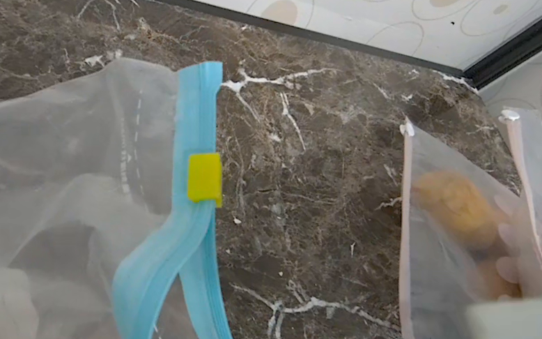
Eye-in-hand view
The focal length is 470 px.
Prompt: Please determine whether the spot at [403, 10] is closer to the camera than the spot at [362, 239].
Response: No.

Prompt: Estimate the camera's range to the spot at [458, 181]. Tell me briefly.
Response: Roughly 59.0 centimetres.

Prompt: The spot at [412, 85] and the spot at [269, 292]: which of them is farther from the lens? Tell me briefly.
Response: The spot at [412, 85], it's more distant.

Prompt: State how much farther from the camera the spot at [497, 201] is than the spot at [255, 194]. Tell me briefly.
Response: Depth difference is 13.8 centimetres.

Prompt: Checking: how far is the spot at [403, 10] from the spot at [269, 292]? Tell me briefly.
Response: approx 47.7 centimetres

